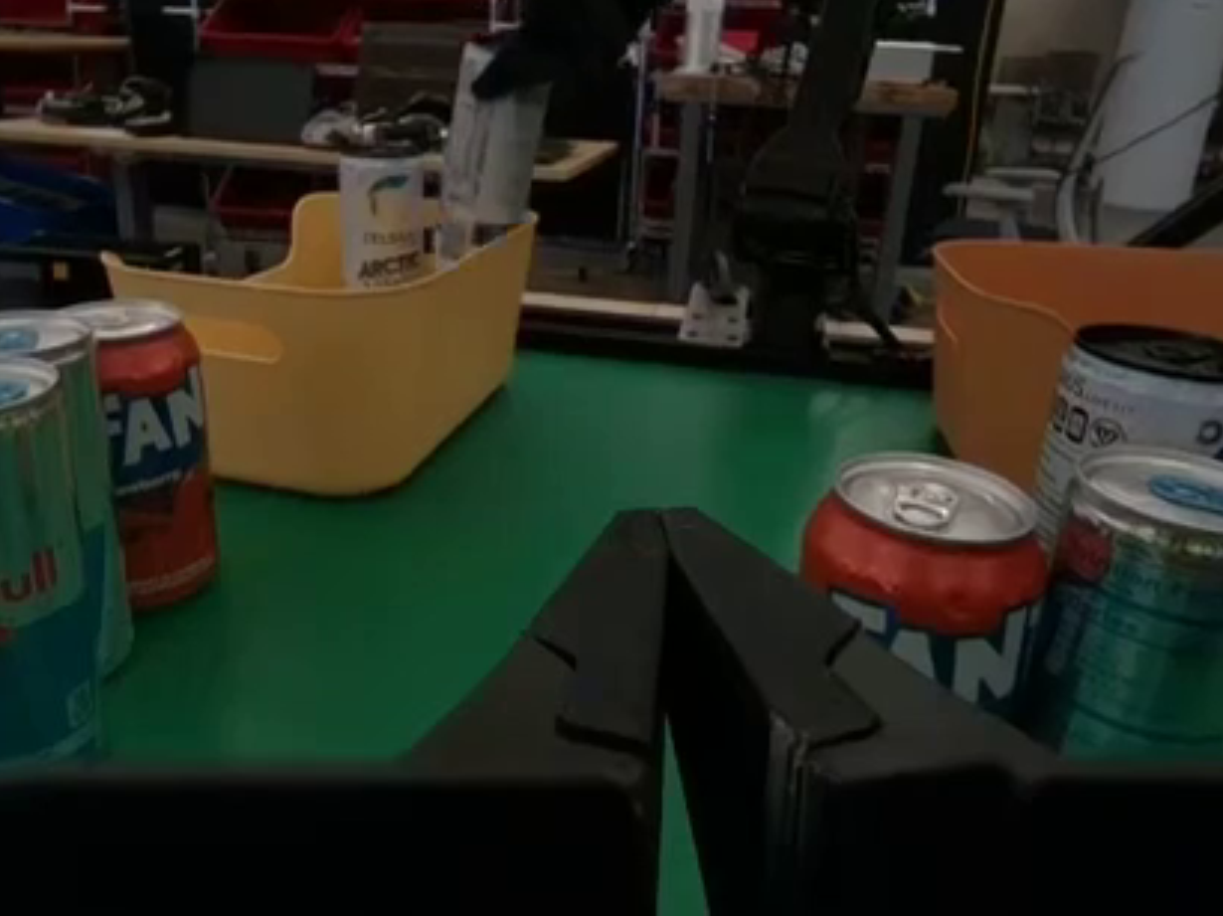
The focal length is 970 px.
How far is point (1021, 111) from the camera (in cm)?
408.3
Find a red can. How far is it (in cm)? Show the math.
Location: (923, 556)
Endpoints: (827, 496), (1035, 619)
Apparent size = sqrt((1035 - 827)^2 + (619 - 496)^2) = 242 px
True size ≈ 6.2 cm
Distance from the camera = focal length * true size / apparent size = 970 * 6.2 / 242 = 24.9 cm
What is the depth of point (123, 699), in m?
0.360
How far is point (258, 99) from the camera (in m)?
2.720
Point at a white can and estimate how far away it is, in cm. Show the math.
Location: (386, 249)
Endpoints: (341, 222), (421, 217)
Apparent size = sqrt((421 - 341)^2 + (222 - 217)^2) = 80 px
True size ≈ 5.0 cm
Distance from the camera = focal length * true size / apparent size = 970 * 5.0 / 80 = 60.6 cm
